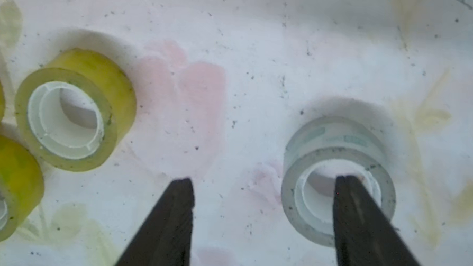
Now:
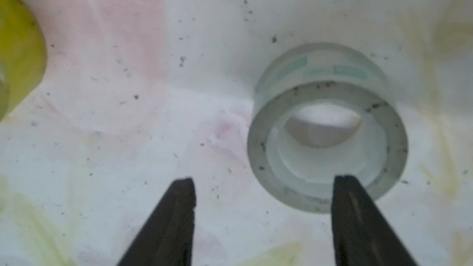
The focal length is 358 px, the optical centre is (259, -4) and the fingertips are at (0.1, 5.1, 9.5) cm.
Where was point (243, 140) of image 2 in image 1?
[275, 187]
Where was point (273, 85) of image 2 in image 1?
[300, 146]
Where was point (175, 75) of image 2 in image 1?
[228, 134]
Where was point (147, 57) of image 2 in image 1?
[209, 119]
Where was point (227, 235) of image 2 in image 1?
out of view
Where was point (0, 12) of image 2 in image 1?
[113, 82]
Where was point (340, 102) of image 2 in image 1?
[348, 162]
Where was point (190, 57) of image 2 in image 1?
[240, 121]
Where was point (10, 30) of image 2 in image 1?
[119, 95]
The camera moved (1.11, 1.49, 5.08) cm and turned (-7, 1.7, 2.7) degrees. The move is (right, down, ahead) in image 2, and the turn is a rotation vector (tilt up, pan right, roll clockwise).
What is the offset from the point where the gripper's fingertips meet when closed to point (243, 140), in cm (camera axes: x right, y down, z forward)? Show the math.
Match in image 1: (275, 187)
Lens distortion: small
Corrected for the turn = (275, 187) rotated by (7, -1.7, -2.7) degrees = (271, 133)
Shift in x = 271 - 243 = 28 px
Pixels from centre = 271 - 259 = 12 px
Depth = (focal length × move right - pixels from centre × move ahead) / shift = (358 × 1.11 - 12 × 5.08) / 28 = (397.38 - 60.96) / 28 = 336.42 / 28 = 12.0 cm
Right of the camera ≈ -0.5 cm
Down from the camera ≈ 4.5 cm
From the fingertips = (right, down, depth) - fingertips = (-0.5, 4.5, 12.0) - (0.1, 5.1, 9.5) = (-0.6, -0.6, 2.5) cm
Between the fingers? no
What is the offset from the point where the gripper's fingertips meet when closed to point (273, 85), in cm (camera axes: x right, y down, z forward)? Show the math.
Match in image 1: (300, 146)
Lens distortion: small
Corrected for the turn = (300, 146) rotated by (7, -1.7, -2.7) degrees = (293, 95)
Shift in x = 293 - 273 = 20 px
Pixels from centre = 293 - 259 = 34 px
Depth = (focal length × move right - pixels from centre × move ahead) / shift = (358 × 1.11 - 34 × 5.08) / 20 = (397.38 - 172.72) / 20 = 224.66 / 20 = 11.2 cm
Right of the camera ≈ 0.4 cm
Down from the camera ≈ 2.6 cm
From the fingertips = (right, down, depth) - fingertips = (0.4, 2.6, 11.2) - (0.1, 5.1, 9.5) = (0.3, -2.5, 1.7) cm
Between the fingers? no
